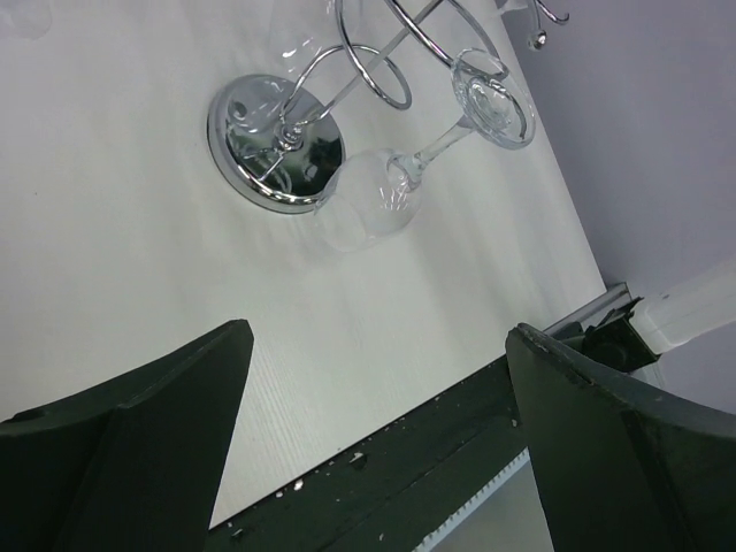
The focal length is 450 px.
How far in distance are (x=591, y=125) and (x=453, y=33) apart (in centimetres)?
30.5

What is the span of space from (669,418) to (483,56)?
0.857ft

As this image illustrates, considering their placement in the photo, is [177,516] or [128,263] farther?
[128,263]

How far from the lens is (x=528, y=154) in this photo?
0.754 meters

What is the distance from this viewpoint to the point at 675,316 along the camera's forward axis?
18.79 inches

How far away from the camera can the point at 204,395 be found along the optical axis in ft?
0.365

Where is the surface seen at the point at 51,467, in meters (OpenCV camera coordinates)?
(-0.044, 0.026, 0.061)

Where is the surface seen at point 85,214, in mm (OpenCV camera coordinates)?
(-223, -48, 344)

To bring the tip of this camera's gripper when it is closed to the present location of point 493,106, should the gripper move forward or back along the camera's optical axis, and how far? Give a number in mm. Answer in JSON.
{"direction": "forward", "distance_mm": 125}

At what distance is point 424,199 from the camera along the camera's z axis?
575 millimetres

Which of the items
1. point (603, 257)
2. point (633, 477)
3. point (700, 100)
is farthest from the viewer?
point (603, 257)

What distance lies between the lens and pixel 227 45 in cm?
45.9

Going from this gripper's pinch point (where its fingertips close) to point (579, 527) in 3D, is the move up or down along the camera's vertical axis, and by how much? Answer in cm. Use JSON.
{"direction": "down", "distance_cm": 3.5}

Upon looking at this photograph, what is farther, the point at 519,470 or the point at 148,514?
the point at 519,470

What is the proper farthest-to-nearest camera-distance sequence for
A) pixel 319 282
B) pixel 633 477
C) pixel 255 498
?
pixel 319 282 > pixel 255 498 > pixel 633 477

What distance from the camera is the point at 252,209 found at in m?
0.429

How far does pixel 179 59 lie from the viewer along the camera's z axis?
424mm

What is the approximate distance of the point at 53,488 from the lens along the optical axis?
6.1 cm

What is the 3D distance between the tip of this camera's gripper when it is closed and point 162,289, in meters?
0.275

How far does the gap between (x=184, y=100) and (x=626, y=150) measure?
0.714 metres

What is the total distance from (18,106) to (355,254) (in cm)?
31.0

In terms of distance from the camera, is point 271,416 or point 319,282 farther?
point 319,282

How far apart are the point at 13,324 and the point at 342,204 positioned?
248mm

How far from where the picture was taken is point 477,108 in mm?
265

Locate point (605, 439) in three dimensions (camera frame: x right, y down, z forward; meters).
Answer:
(0.044, 0.031, 0.084)

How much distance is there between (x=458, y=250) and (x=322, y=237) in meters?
0.213

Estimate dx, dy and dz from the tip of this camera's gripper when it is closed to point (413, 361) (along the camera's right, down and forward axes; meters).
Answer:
(0.043, 0.075, 0.348)
